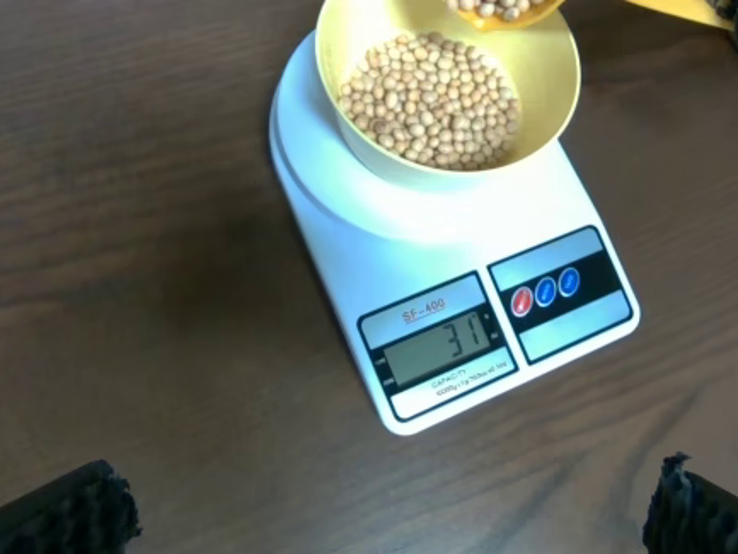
The scale at [358, 212] lies ahead of the gripper tips, along the gripper axis, by 19.2 centimeters.
The lateral shift required before the jaws line up with the scale at [358, 212] is 1.8 centimeters to the left.
